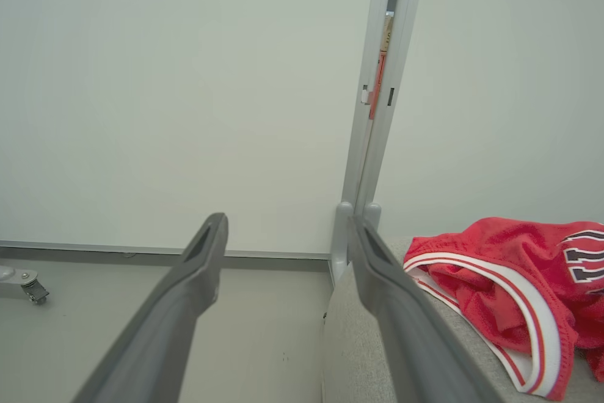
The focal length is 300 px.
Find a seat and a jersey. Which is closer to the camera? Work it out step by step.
Seat: pixel (356, 358), depth ≈ 31.4 cm
Jersey: pixel (526, 273), depth ≈ 23.5 cm
Comparison: 23.5 < 31.4
Closer: jersey
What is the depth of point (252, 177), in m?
0.688
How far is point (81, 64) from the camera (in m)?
0.579
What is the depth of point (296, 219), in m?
0.739
